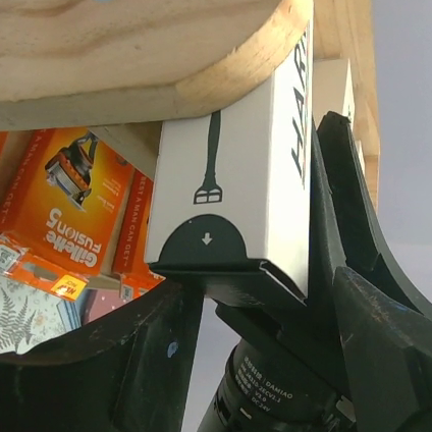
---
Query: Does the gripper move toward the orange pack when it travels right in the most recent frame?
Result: Nope.
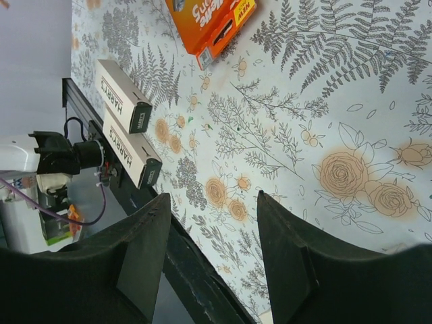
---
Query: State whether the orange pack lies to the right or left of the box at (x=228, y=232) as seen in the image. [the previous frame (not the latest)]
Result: Left.
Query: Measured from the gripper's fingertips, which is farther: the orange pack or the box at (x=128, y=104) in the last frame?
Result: The box.
